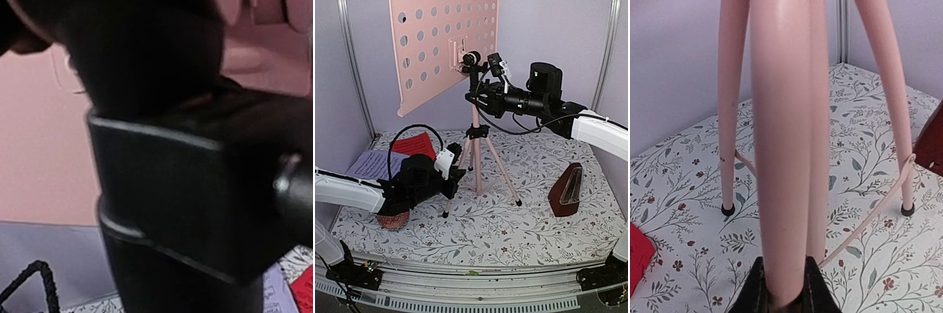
The range from the camera to the point at (274, 283) is sixty-five centimetres.
From where the picture was taken, the point at (7, 249) is about seventy centimetres away.
The scene depth at the point at (102, 251) is seventy-four centimetres.
Seen from the camera, the point at (9, 304) lies at a depth of seventy-three centimetres.
The distance separating the point at (274, 283) and the point at (102, 251) is roughly thirty-four centimetres.
From the viewpoint of this photo, the point at (61, 285) is seventy-five centimetres away.
